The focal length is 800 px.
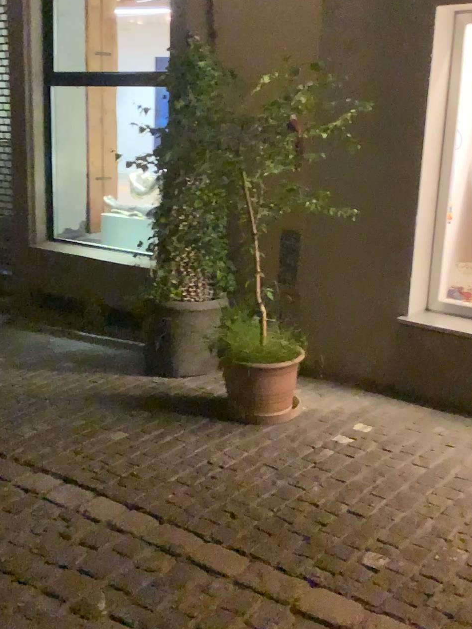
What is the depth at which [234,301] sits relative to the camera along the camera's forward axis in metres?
4.70

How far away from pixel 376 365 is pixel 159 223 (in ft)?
5.23

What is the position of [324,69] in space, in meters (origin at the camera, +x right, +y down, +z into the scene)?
(0.53, -1.47, 4.77)

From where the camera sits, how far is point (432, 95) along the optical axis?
446 cm

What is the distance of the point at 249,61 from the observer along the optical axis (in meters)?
4.87

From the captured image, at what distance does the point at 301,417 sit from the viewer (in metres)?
4.47

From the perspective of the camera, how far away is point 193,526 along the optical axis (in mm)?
3326

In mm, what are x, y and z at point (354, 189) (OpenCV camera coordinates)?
(717, -761, 4845)

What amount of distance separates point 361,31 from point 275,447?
8.12 feet

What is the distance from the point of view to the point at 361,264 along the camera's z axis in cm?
490

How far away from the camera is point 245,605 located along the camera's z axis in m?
2.82

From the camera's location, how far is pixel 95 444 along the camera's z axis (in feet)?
13.6

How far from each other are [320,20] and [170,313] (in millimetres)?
1983

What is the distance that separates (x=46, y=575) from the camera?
2.95 m

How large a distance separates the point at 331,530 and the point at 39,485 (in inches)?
53.5

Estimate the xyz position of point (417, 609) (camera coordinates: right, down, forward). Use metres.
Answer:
(0.63, 1.01, 2.79)
